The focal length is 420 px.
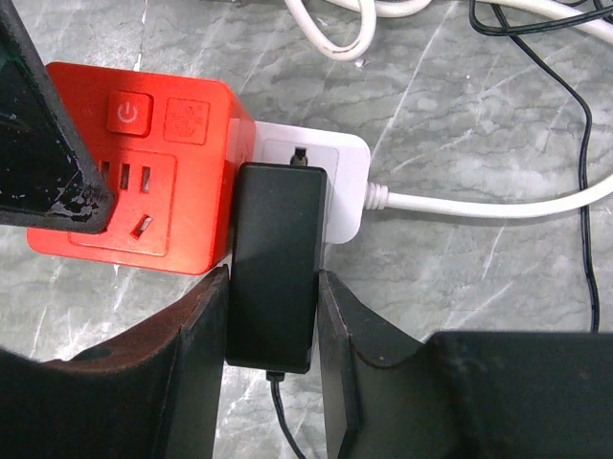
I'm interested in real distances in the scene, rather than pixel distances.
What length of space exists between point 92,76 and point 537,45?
0.212 meters

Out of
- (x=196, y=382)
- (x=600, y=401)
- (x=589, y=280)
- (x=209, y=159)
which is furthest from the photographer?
(x=589, y=280)

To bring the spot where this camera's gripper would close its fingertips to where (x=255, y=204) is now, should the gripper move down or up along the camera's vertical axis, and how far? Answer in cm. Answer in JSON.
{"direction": "up", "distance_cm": 2.6}

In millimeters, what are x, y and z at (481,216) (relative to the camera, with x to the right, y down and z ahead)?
(87, -6, 210)

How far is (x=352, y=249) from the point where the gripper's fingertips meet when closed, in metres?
0.074

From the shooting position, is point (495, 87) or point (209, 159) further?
point (495, 87)

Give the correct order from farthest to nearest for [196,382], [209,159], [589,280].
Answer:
[589,280] → [209,159] → [196,382]

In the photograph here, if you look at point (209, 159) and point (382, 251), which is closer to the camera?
point (209, 159)

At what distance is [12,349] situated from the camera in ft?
0.701

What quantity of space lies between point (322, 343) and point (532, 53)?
18.0cm

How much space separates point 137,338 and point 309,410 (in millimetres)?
153

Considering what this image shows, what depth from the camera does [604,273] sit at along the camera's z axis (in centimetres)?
21.5

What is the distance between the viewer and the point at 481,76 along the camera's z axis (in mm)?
216

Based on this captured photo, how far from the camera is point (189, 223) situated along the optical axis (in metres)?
0.123

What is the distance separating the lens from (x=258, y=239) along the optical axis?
0.136m

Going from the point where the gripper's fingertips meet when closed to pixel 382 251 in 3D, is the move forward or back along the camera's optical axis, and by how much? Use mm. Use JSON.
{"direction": "forward", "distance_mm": 66}

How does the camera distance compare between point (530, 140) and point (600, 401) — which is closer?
point (600, 401)

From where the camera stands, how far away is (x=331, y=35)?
21.5cm

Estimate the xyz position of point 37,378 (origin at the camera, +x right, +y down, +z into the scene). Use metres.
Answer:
(-0.027, 0.015, 0.040)

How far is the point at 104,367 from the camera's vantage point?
61mm

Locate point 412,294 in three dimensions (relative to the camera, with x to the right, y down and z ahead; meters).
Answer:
(0.054, 0.033, 0.215)

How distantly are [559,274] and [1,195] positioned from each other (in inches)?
9.31

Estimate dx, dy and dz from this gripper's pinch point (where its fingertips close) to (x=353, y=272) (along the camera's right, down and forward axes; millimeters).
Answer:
(35, 4, 65)

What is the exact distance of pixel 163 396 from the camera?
0.071 m

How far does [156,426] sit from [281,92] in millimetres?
181

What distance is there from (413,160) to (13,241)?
8.45 inches

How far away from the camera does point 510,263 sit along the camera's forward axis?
0.215 meters
